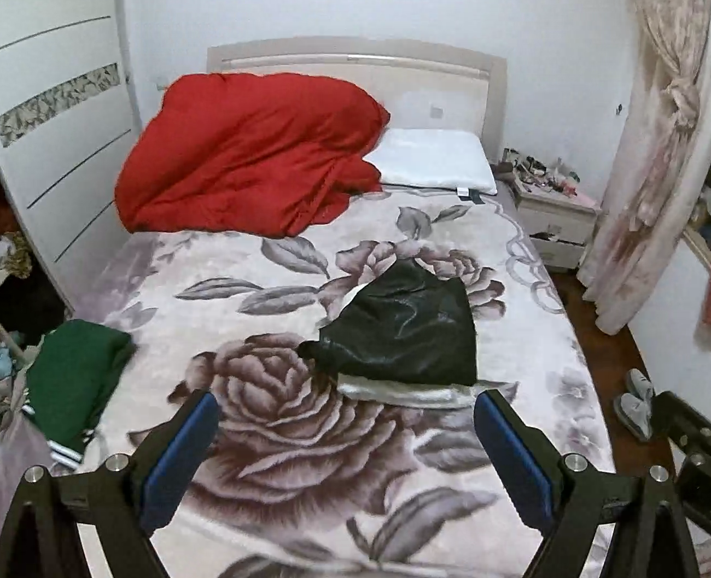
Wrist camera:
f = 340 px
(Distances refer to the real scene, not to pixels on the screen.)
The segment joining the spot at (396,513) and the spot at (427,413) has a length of 194mm.
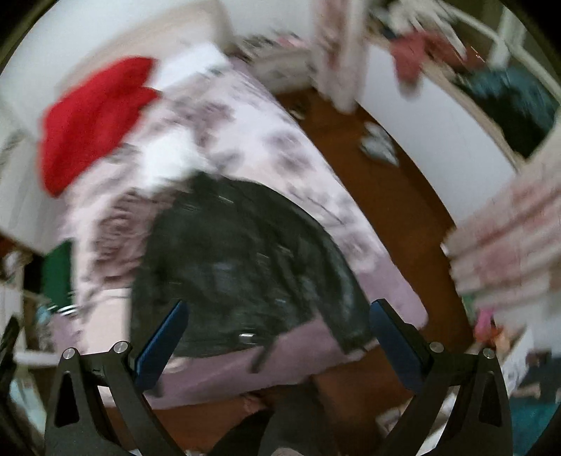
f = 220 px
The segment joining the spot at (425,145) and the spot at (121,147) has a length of 1722mm.
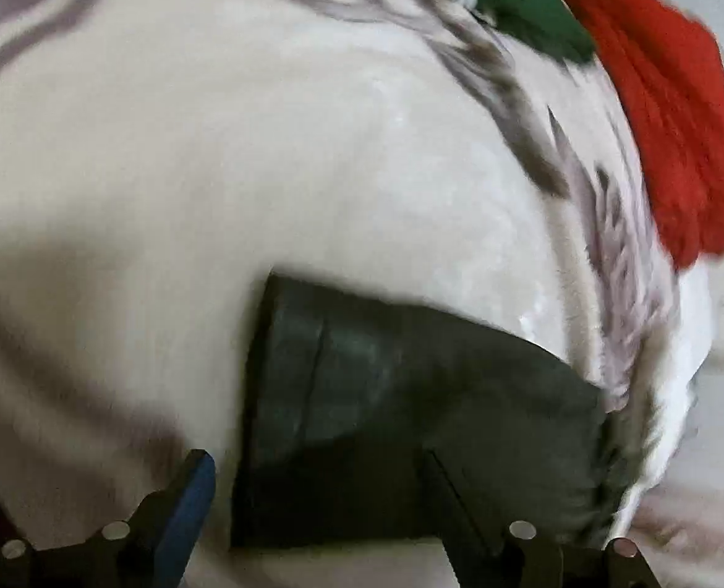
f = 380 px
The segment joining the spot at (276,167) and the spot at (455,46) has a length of 227mm.
